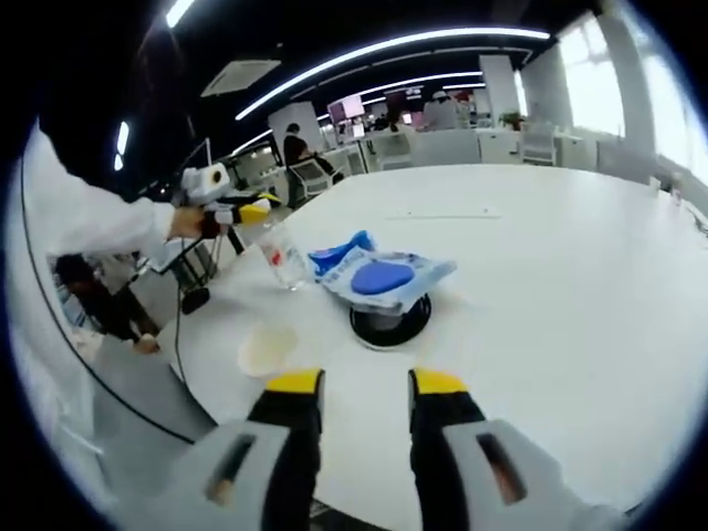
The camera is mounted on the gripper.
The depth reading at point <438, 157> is 1.28 m.
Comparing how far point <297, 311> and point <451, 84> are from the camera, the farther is point <451, 84>.
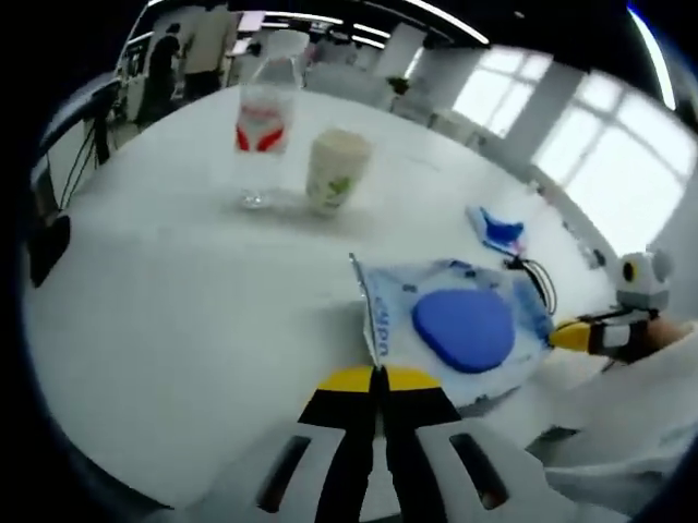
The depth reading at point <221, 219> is 0.19 m.
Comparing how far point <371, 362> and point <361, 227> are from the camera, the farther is point <361, 227>.
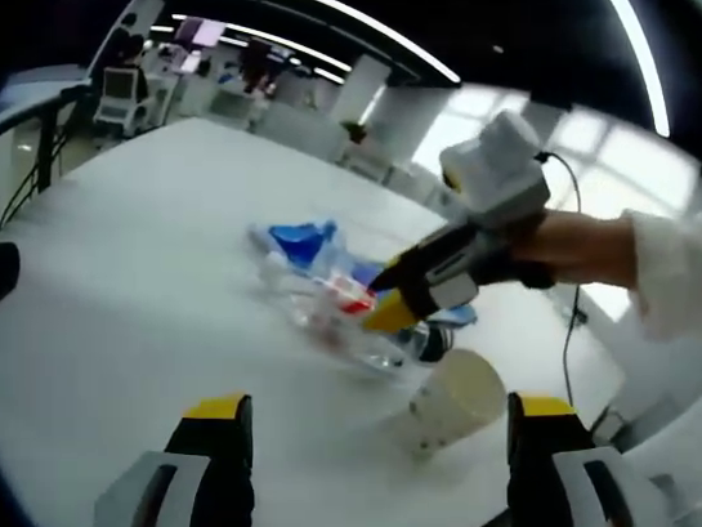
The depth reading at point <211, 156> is 0.55 m.
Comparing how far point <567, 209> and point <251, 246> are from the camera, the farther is point <567, 209>.
